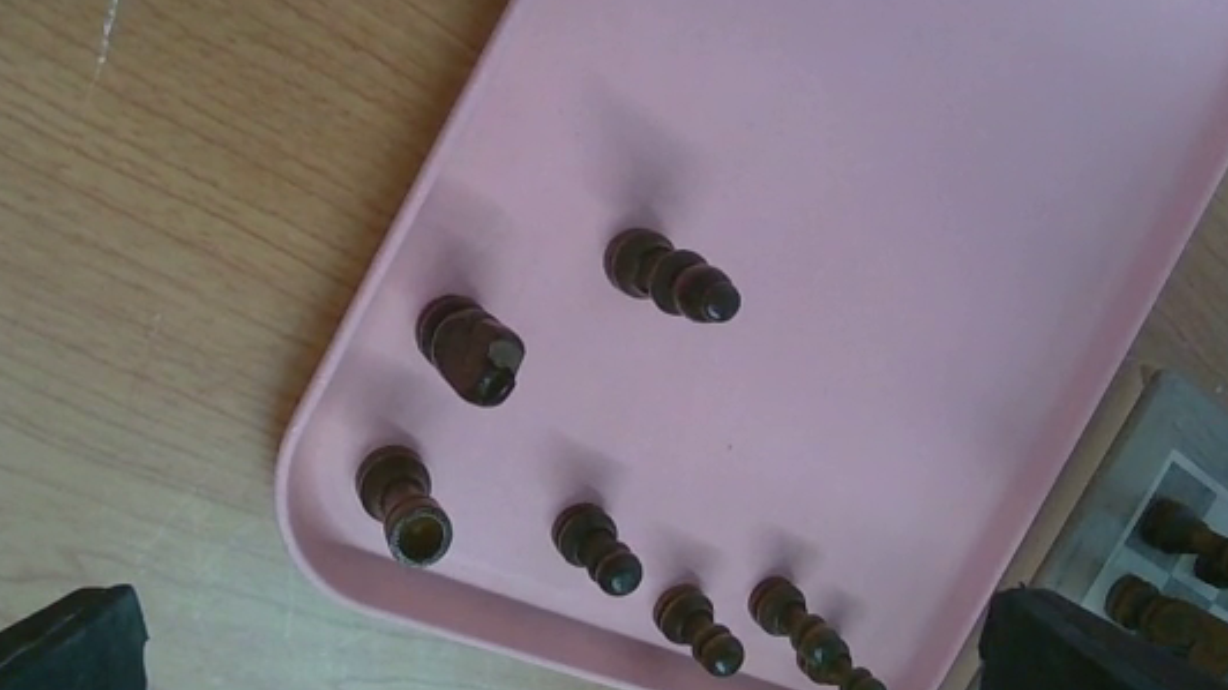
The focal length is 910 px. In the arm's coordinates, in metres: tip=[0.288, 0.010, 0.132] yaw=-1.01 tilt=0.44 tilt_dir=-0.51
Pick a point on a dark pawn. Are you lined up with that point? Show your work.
Dark pawn: pixel (582, 534)
Going straight down, the gripper lands at: (361, 365)
Offset right in the picture ≈ 0.051 m
Offset up in the picture ≈ -0.047 m
Picture right, in the arm's axes = (cos(yaw), sin(yaw)) = (cos(-1.01), sin(-1.01)) = (0.532, -0.847)
Picture up, in the arm's axes = (-sin(yaw), cos(yaw)) = (0.847, 0.532)
Move = offset right × picture right + offset up × picture up = 0.051 × (0.532, -0.847) + (-0.047) × (0.847, 0.532) = (-0.013, -0.068) m
Goal = tip + move = (0.288, 0.010) + (-0.013, -0.068) = (0.275, -0.058) m
Length of the move = √((-0.013)² + (-0.068)²) = 0.069 m
Lined up (within 0.02 m)? 0.069 ≥ 0.02, so no
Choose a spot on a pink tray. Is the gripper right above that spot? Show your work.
Pink tray: pixel (922, 38)
Going straight down, the gripper lands at: (361, 365)
Offset right in the picture ≈ 0.150 m
Offset up in the picture ≈ 0.073 m
Picture right, in the arm's axes = (cos(yaw), sin(yaw)) = (cos(-1.01), sin(-1.01)) = (0.532, -0.847)
Picture up, in the arm's axes = (-sin(yaw), cos(yaw)) = (0.847, 0.532)
Move = offset right × picture right + offset up × picture up = 0.150 × (0.532, -0.847) + 0.073 × (0.847, 0.532) = (0.142, -0.088) m
Goal = tip + move = (0.288, 0.010) + (0.142, -0.088) = (0.430, -0.078) m
Length of the move = √(0.142² + (-0.088)²) = 0.167 m
Lined up (within 0.02 m)? 0.167 ≥ 0.02, so no
